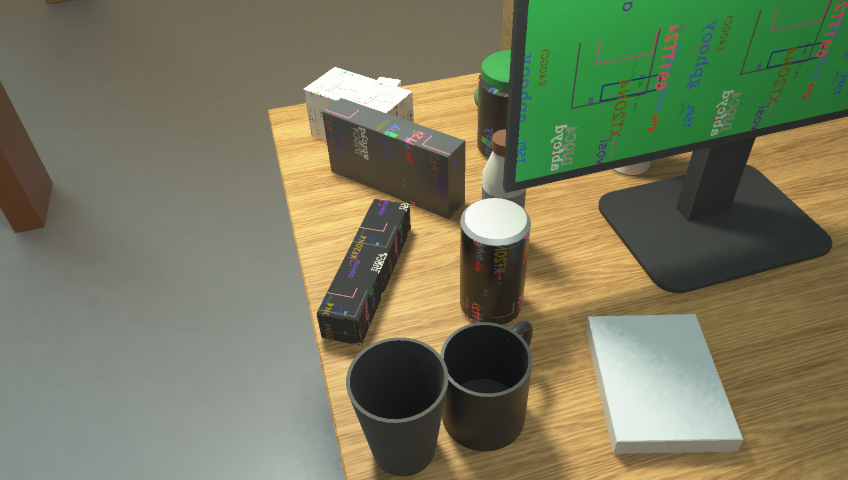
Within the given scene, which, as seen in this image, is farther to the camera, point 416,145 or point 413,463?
point 416,145

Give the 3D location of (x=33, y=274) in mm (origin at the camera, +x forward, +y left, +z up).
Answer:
(1936, 1103, -97)

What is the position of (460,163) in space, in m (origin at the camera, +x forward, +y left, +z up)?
(0.795, -0.042, 0.089)

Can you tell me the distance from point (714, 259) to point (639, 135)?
183 mm

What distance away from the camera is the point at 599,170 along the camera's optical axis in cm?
68.4

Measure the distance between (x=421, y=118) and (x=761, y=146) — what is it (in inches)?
18.18

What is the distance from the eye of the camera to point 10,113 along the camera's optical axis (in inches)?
78.83

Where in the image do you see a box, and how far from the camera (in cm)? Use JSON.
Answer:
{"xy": [660, 385], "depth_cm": 62.1}

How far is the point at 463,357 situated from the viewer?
622 millimetres

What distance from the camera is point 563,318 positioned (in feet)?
2.324

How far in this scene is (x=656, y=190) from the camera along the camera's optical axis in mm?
838

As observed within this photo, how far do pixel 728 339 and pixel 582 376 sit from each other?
6.17 inches

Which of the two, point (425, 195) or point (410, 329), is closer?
point (410, 329)

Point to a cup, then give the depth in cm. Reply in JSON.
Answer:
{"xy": [399, 393], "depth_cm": 60.2}

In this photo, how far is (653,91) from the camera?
2.085ft

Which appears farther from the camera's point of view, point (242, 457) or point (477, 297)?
point (242, 457)

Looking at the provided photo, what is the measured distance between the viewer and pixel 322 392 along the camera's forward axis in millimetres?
1617

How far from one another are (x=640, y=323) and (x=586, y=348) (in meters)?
0.058

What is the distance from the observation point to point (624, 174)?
34.49 inches
